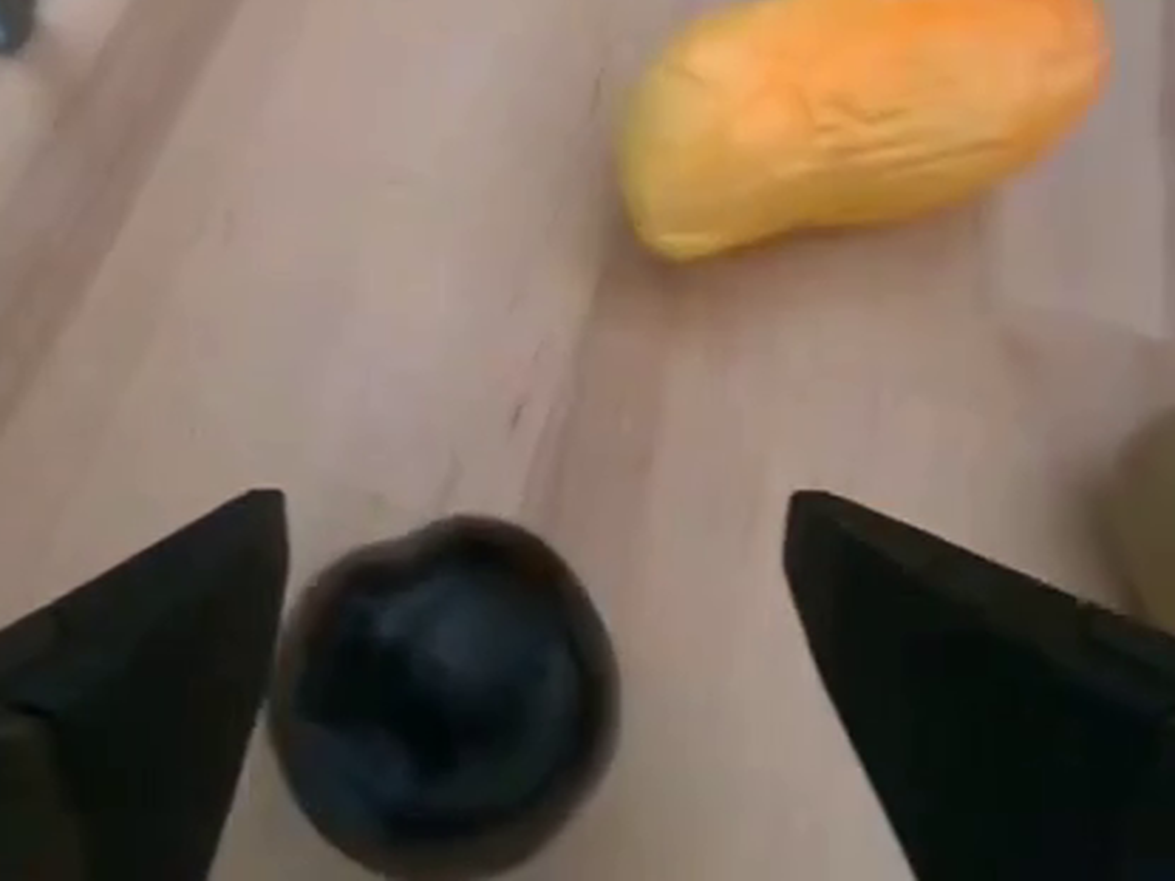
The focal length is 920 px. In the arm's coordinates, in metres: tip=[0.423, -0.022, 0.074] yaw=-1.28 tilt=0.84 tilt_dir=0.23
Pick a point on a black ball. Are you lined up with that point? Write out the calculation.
Black ball: pixel (443, 698)
Spot straight below the gripper: (509, 615)
Error right in the picture ≈ -0.011 m
Error up in the picture ≈ -0.013 m
Picture right, in the arm's axes = (cos(yaw), sin(yaw)) = (cos(-1.28), sin(-1.28)) = (0.287, -0.958)
Picture up, in the arm's axes = (-sin(yaw), cos(yaw)) = (0.958, 0.287)
Move = error right * picture right + error up * picture up = -0.011 * (0.287, -0.958) + (-0.013) * (0.958, 0.287) = (-0.016, 0.007) m
Target = tip + move = (0.423, -0.022) + (-0.016, 0.007) = (0.407, -0.015) m
Distance to move = sqrt((-0.016)^2 + 0.007^2) = 0.017 m
Lined up (within 0.02 m)? 0.017 < 0.02, so yes
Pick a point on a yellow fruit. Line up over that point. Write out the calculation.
Yellow fruit: pixel (853, 100)
Spot straight below the gripper: (509, 615)
Error right in the picture ≈ 0.072 m
Error up in the picture ≈ 0.104 m
Picture right, in the arm's axes = (cos(yaw), sin(yaw)) = (cos(-1.28), sin(-1.28)) = (0.287, -0.958)
Picture up, in the arm's axes = (-sin(yaw), cos(yaw)) = (0.958, 0.287)
Move = error right * picture right + error up * picture up = 0.072 * (0.287, -0.958) + 0.104 * (0.958, 0.287) = (0.120, -0.039) m
Target = tip + move = (0.423, -0.022) + (0.120, -0.039) = (0.543, -0.061) m
Distance to move = sqrt(0.120^2 + (-0.039)^2) = 0.126 m
Lined up before the move (within 0.02 m)? 0.126 >= 0.02, so no
